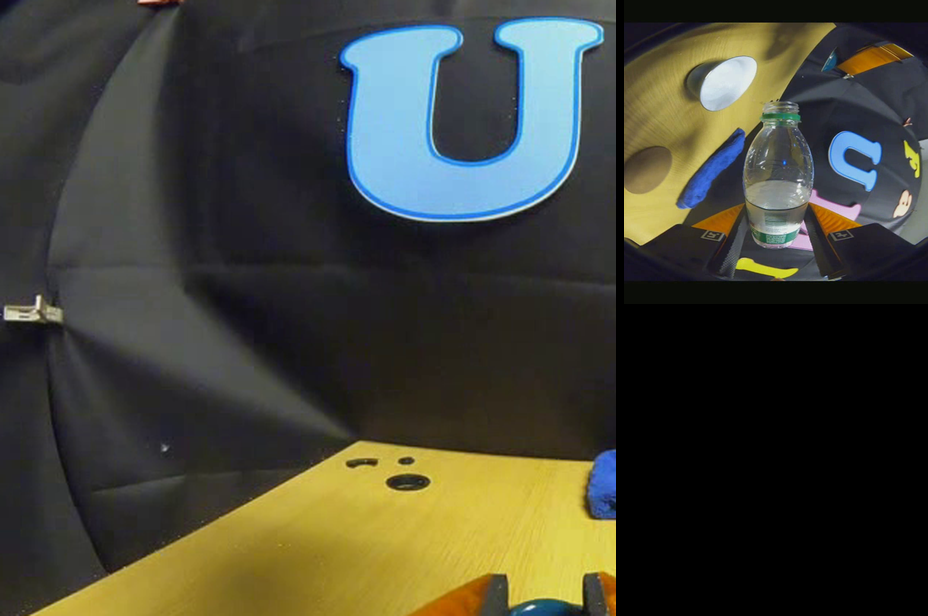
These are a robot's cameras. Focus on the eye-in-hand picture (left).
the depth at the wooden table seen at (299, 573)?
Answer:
33.5 cm
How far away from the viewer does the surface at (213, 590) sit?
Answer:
31.5 cm
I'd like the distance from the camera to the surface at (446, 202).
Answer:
48.9 cm
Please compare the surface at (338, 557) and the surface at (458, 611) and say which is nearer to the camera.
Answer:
the surface at (458, 611)
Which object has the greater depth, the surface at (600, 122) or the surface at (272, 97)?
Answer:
the surface at (272, 97)
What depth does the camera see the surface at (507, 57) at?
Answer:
44.0 cm
